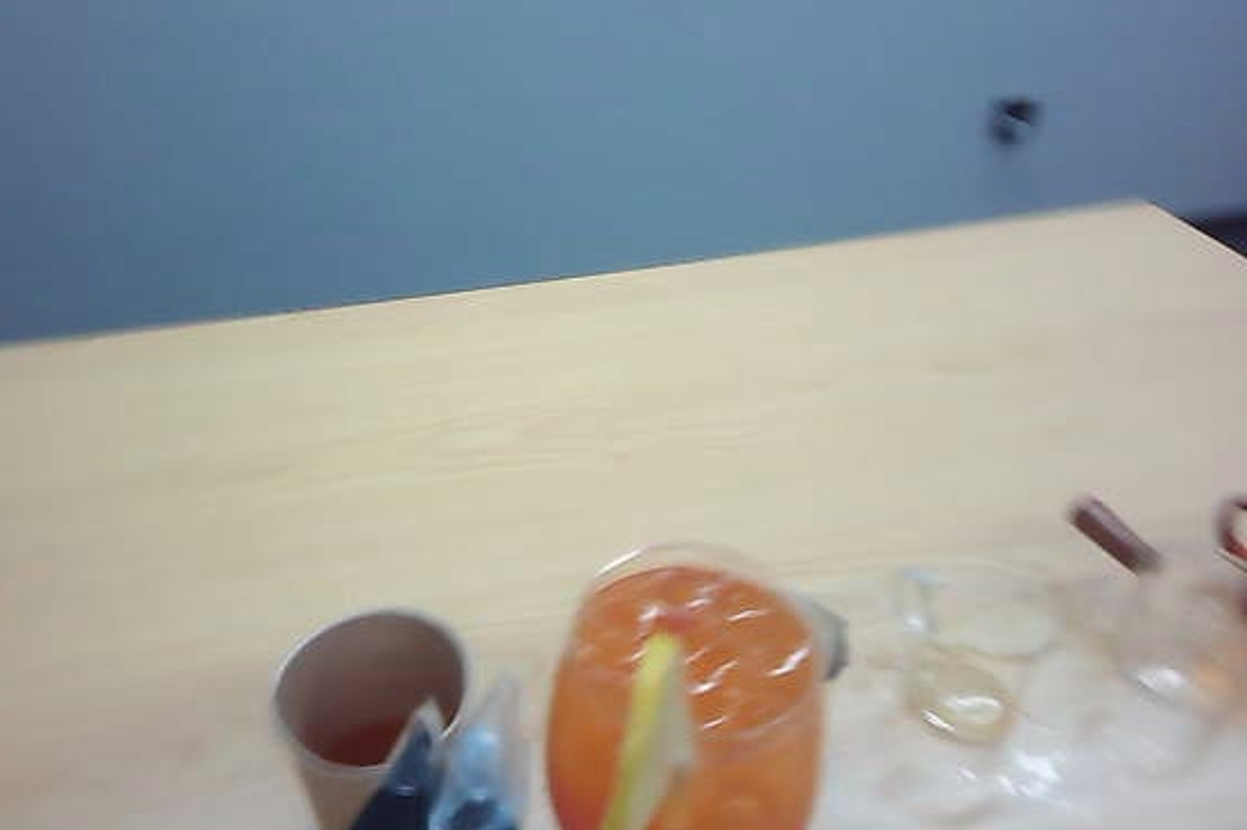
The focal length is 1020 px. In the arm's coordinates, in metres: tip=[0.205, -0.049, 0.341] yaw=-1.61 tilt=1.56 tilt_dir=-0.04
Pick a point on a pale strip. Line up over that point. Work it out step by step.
Pale strip: at (650, 758)
Going straight down, the gripper lands: below the image
Error right in the image ≈ 0.030 m
Error up in the image ≈ 0.100 m
Image right, in the arm's axes = (cos(yaw), sin(yaw)) = (cos(-1.61), sin(-1.61)) = (-0.039, -0.999)
Image up, in the arm's axes = (-sin(yaw), cos(yaw)) = (0.999, -0.039)
Move = error right * image right + error up * image up = 0.030 * (-0.039, -0.999) + 0.100 * (0.999, -0.039) = (0.099, -0.034) m
Goal = tip + move = (0.205, -0.049) + (0.099, -0.034) = (0.304, -0.083) m
Length of the move = sqrt(0.099^2 + (-0.034)^2) = 0.105 m
Already lined up (within 0.02 m)? 0.105 >= 0.02, so no
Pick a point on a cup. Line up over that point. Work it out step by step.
Cup: at (354, 688)
Going straight down, the gripper lands: below the image
Error right in the image ≈ -0.076 m
Error up in the image ≈ 0.236 m
Image right, in the arm's axes = (cos(yaw), sin(yaw)) = (cos(-1.61), sin(-1.61)) = (-0.039, -0.999)
Image up, in the arm's axes = (-sin(yaw), cos(yaw)) = (0.999, -0.039)
Move = error right * image right + error up * image up = -0.076 * (-0.039, -0.999) + 0.236 * (0.999, -0.039) = (0.239, 0.067) m
Goal = tip + move = (0.205, -0.049) + (0.239, 0.067) = (0.444, 0.018) m
Length of the move = sqrt(0.239^2 + 0.067^2) = 0.248 m
Already lined up (within 0.02 m)? 0.248 >= 0.02, so no
